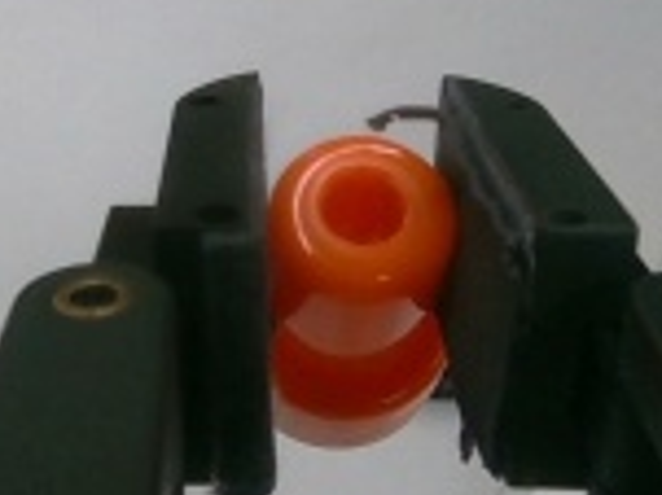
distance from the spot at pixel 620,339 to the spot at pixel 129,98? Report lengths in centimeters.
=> Roughly 24.2cm
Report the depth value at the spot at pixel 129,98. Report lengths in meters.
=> Roughly 0.300m
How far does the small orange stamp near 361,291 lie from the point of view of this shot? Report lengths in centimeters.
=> Roughly 10.0cm
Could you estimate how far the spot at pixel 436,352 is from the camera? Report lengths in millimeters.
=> Roughly 110mm
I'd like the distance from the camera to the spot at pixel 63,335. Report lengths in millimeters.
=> Roughly 71mm
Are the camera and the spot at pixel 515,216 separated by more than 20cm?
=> No
